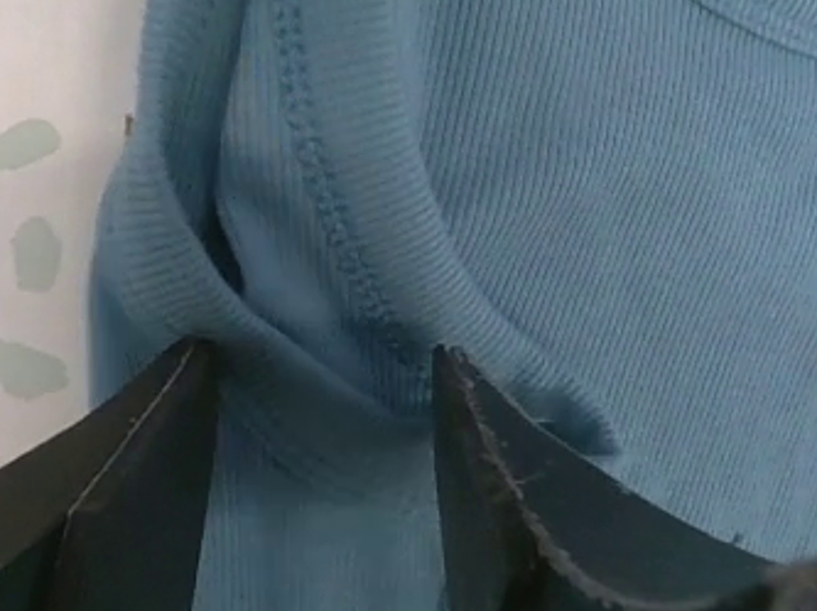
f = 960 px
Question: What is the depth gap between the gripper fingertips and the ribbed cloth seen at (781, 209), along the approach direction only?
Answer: 37 mm

